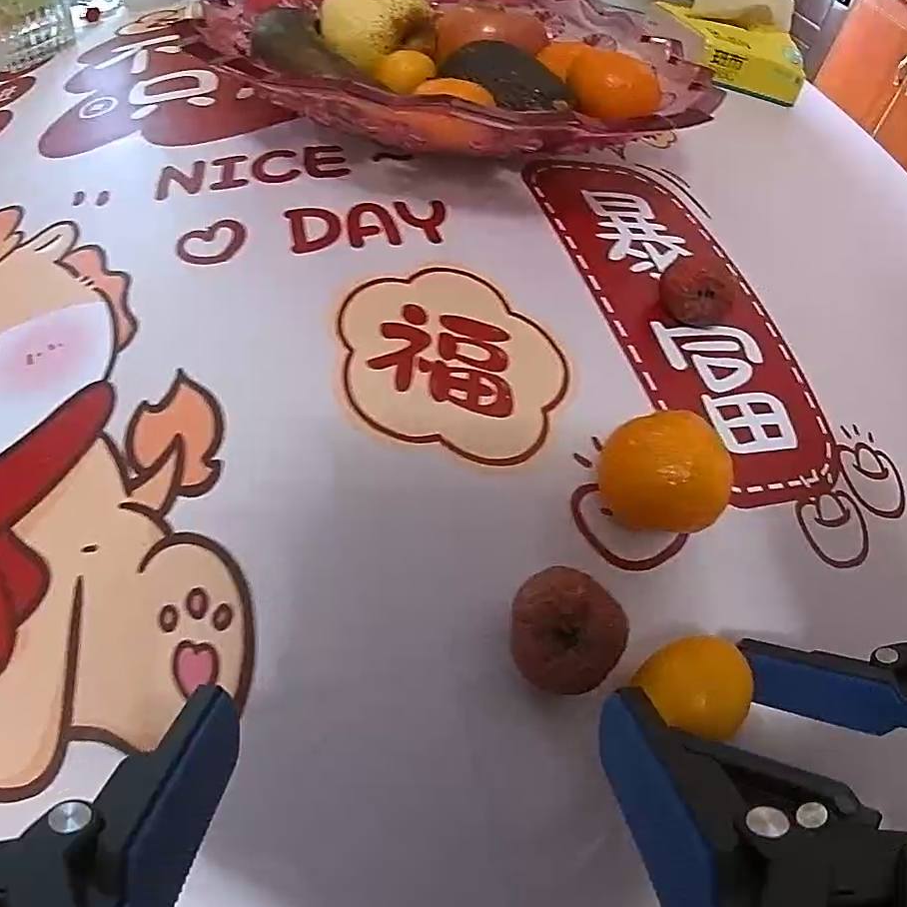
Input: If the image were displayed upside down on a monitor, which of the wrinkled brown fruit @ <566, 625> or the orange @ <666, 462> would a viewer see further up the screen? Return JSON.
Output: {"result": "the wrinkled brown fruit"}
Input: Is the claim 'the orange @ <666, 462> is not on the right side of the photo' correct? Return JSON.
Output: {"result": "no"}
